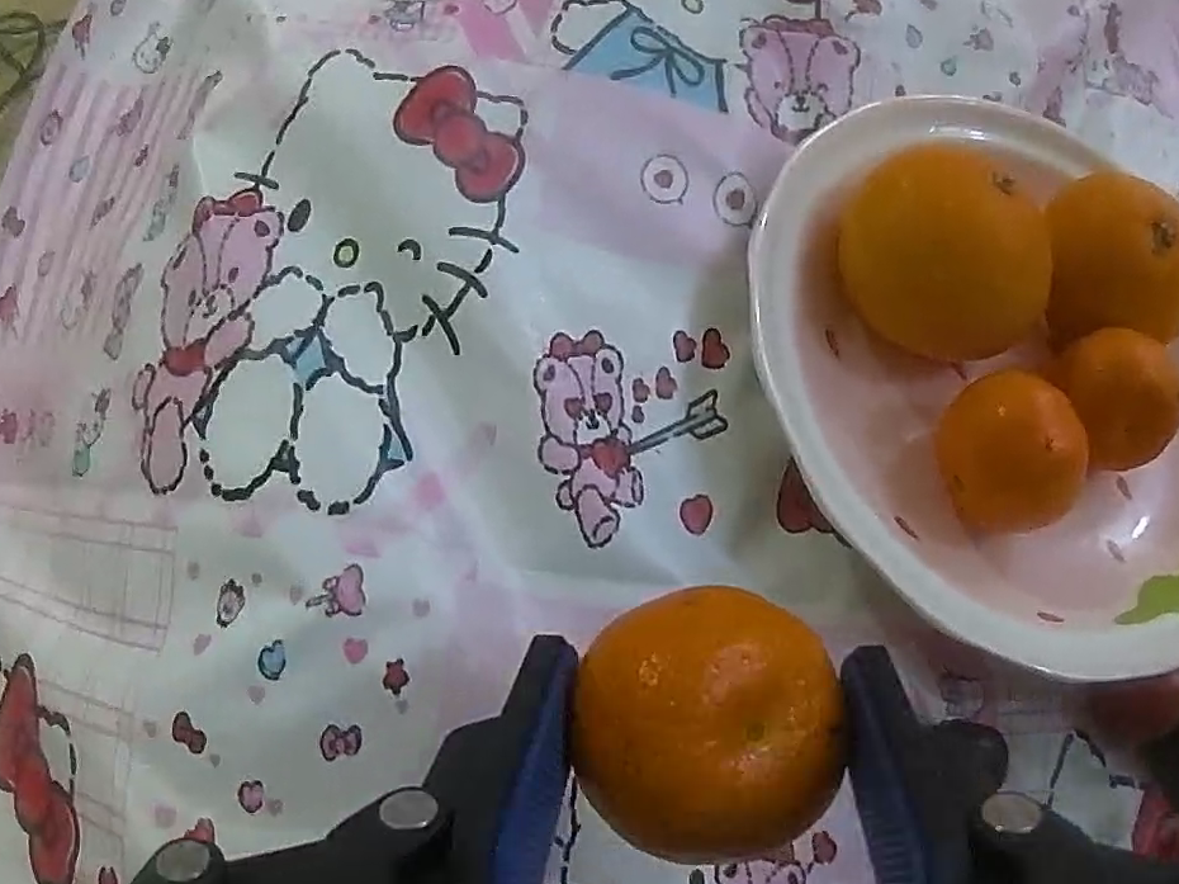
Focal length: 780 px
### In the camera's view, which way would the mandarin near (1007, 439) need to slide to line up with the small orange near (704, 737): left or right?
Left

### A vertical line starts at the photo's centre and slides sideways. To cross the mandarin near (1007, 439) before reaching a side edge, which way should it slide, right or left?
Right

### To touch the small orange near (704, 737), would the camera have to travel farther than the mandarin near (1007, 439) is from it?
No

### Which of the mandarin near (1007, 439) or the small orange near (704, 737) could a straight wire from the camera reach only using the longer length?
The mandarin

